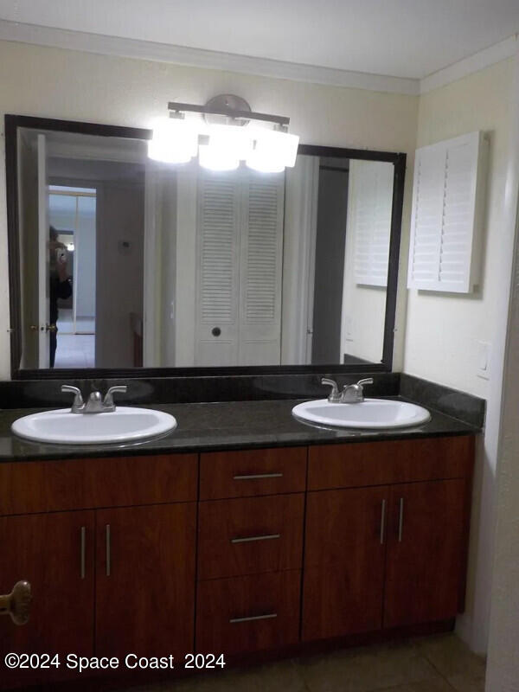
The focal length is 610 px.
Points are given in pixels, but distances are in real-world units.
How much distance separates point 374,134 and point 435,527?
1.57 meters

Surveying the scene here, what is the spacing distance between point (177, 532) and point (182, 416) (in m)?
0.45

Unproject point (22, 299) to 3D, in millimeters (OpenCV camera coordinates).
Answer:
(-851, -167, 2180)

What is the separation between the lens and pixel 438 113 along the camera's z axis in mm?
2420

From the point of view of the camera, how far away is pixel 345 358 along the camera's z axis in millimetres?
2578

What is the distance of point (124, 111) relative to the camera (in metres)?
2.20

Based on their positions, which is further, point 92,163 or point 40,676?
point 92,163

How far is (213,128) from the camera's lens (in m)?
2.23

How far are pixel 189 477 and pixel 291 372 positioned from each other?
2.55 feet

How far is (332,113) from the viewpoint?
2.44 meters

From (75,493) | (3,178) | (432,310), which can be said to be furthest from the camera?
(432,310)

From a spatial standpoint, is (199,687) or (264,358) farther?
(264,358)

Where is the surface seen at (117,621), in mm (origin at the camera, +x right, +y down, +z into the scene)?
(-437, 847, 1861)

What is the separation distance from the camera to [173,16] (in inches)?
76.1

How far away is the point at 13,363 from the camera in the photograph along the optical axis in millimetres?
2176

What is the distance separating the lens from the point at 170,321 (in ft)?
7.70

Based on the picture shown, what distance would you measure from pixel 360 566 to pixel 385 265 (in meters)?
1.23

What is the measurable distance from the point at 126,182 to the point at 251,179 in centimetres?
48

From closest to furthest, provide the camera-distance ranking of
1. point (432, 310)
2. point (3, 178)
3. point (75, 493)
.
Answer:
1. point (75, 493)
2. point (3, 178)
3. point (432, 310)

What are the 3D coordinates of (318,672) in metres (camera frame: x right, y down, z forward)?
(0.20, 1.11, 2.06)

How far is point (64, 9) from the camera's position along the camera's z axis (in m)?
1.92

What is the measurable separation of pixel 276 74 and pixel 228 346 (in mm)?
1068
